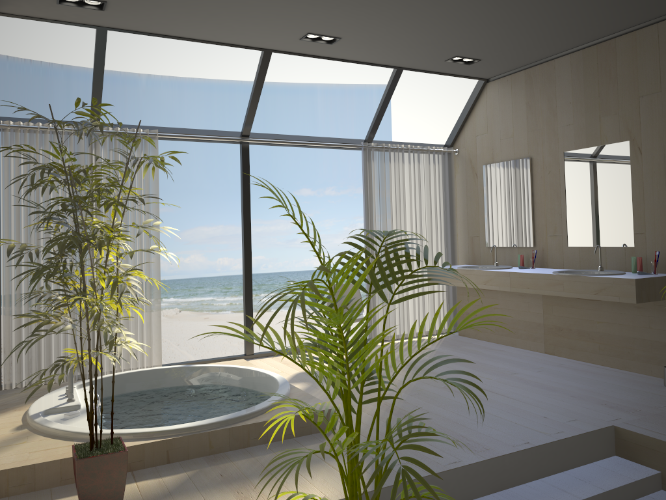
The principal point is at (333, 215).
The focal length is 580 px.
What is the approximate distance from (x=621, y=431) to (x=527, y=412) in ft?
1.76

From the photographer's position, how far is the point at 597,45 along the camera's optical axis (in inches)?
195

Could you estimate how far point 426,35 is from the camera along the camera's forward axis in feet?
15.5

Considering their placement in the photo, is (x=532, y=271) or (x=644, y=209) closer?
(x=644, y=209)

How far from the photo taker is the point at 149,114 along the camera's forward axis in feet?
49.6

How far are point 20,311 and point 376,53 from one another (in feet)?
11.9

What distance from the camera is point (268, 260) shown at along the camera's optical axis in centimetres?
1603

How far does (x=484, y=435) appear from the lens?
3.22 meters

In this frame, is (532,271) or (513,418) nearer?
(513,418)

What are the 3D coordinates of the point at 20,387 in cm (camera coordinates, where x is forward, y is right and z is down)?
(444, -241, 133)

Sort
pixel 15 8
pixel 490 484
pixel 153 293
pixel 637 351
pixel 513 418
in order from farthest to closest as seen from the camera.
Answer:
pixel 153 293, pixel 637 351, pixel 15 8, pixel 513 418, pixel 490 484

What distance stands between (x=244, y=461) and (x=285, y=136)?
346cm

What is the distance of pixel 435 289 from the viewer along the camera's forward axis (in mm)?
6369

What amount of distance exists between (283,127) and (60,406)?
13.3m

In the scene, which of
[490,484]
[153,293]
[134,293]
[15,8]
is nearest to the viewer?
[134,293]

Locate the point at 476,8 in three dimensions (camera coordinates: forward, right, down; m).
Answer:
(4.17, 1.04, -1.50)

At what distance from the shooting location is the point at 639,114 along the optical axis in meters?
4.61

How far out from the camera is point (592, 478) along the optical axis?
302 centimetres

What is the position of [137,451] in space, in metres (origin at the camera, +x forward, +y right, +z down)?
(2.87, -0.97, 1.17)

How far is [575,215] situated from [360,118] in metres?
12.0

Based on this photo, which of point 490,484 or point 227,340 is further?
point 227,340

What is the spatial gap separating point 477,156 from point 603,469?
3734 mm

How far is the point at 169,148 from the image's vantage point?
15.3 meters
